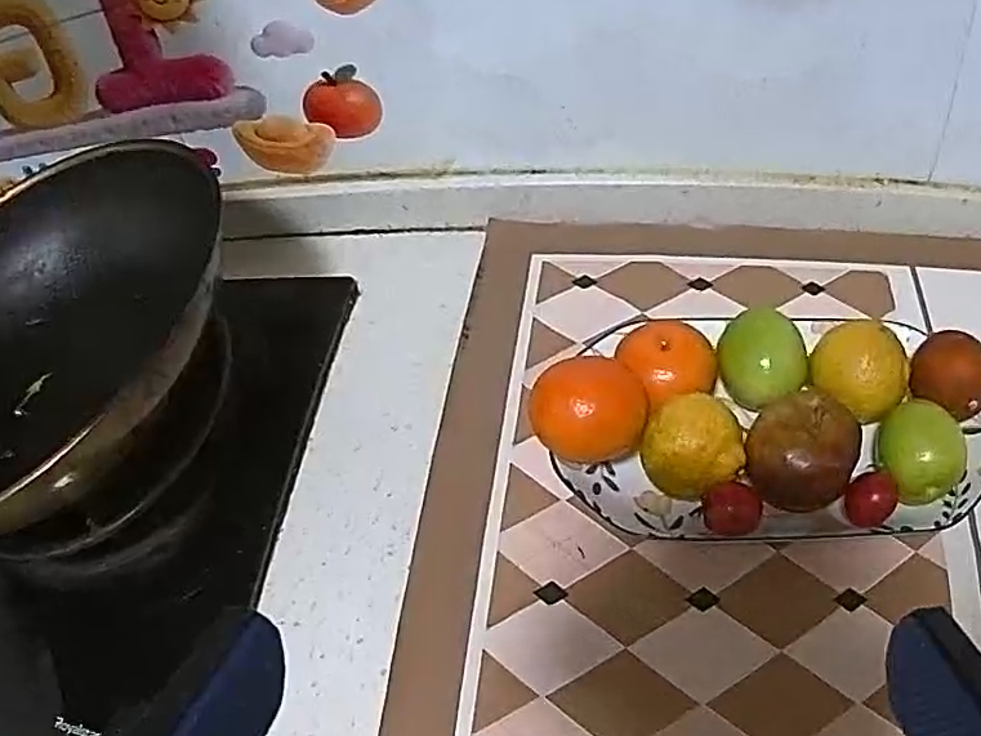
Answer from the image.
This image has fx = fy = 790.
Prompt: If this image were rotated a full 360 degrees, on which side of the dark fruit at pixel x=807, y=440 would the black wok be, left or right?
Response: Left.

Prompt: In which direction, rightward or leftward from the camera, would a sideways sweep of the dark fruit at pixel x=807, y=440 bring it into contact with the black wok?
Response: Leftward.

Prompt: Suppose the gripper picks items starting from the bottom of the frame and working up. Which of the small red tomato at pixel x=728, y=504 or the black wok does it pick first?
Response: The small red tomato.

